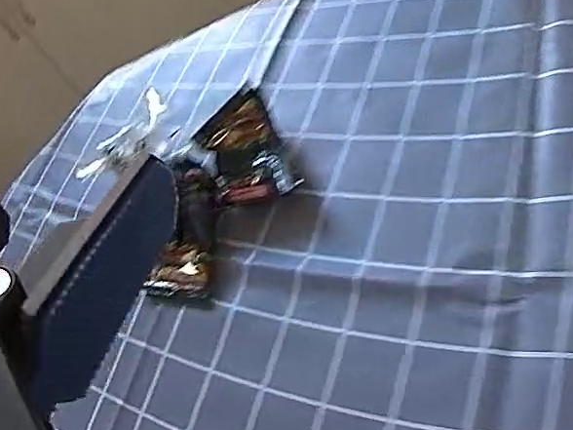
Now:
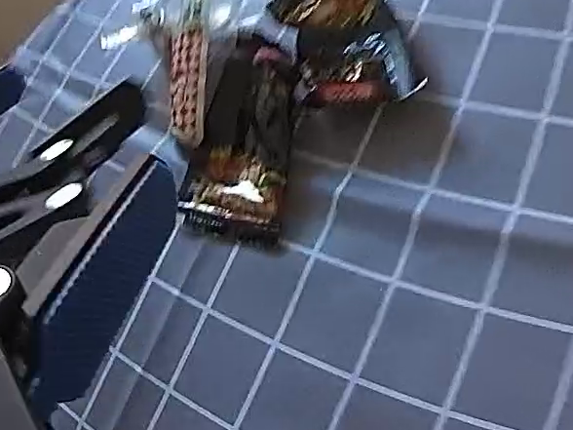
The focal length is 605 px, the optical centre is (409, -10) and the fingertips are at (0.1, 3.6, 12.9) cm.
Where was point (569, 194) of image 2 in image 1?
[402, 250]
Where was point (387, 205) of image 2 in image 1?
[280, 268]
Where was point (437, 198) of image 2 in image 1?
[313, 260]
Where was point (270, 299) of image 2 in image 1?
[207, 341]
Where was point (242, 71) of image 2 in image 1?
[179, 186]
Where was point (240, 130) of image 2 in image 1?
[181, 227]
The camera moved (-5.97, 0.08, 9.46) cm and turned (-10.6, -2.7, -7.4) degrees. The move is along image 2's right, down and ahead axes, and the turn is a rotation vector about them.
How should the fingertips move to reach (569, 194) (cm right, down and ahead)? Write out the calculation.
Match in image 1: (402, 250)
Lens distortion: too large to triangulate
Depth by eye: about 19.8 cm
Right of the camera: about 5.6 cm
Down from the camera: about 7.2 cm
Offset = (right, down, depth) - fingertips = (5.6, 7.2, 19.8) - (0.1, 3.6, 12.9) = (5.5, 3.6, 6.9) cm
Would the fingertips close on that exact spot? no
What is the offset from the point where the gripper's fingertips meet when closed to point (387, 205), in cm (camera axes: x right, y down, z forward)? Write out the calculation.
Match in image 1: (280, 268)
Lens distortion: too large to triangulate
Depth by eye: about 21.5 cm
Right of the camera: about -0.8 cm
Down from the camera: about 8.0 cm
Offset = (right, down, depth) - fingertips = (-0.8, 8.0, 21.5) - (0.1, 3.6, 12.9) = (-0.9, 4.4, 8.6) cm
Would the fingertips close on that exact spot? no
